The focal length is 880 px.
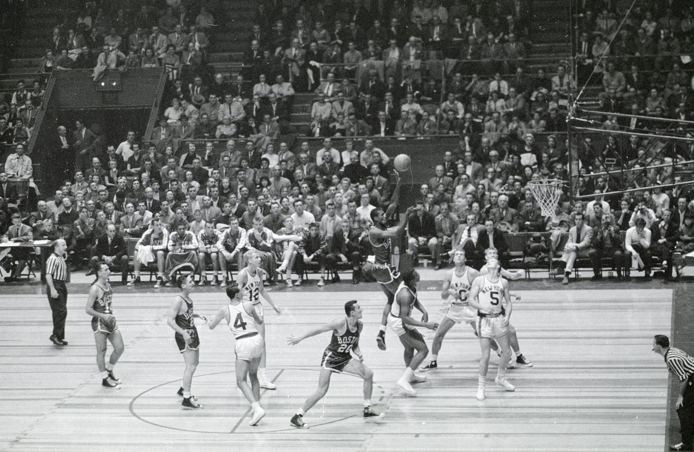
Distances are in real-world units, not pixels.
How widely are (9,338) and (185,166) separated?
353 inches

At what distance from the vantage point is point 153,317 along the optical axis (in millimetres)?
16688

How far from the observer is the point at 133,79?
27.3 metres

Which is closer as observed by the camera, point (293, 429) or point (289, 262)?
point (293, 429)

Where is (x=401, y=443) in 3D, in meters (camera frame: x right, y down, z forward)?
(0.63, 2.51, 10.18)

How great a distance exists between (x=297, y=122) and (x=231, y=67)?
3.36 meters

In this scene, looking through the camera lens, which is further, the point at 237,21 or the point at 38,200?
the point at 237,21

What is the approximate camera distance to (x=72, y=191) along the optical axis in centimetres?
2317

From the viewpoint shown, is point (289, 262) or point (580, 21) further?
point (580, 21)

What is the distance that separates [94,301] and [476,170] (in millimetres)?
11445

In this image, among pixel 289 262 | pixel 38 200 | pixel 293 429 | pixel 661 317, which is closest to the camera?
pixel 293 429

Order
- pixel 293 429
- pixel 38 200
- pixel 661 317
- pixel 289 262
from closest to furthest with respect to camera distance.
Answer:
1. pixel 293 429
2. pixel 661 317
3. pixel 289 262
4. pixel 38 200

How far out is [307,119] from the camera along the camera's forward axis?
25.9m

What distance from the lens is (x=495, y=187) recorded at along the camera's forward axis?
20641 mm

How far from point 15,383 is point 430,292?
809 cm

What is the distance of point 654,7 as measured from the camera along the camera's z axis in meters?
25.3

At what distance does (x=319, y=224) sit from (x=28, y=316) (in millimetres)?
6461

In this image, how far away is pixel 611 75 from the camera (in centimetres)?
2336

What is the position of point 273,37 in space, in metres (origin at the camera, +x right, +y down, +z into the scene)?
(-2.29, -5.84, 27.34)

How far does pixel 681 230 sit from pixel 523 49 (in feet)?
28.2

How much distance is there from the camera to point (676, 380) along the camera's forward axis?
12.2 meters

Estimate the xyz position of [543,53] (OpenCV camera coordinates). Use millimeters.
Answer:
(5737, -5042, 25797)

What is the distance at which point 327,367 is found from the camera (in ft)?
34.8
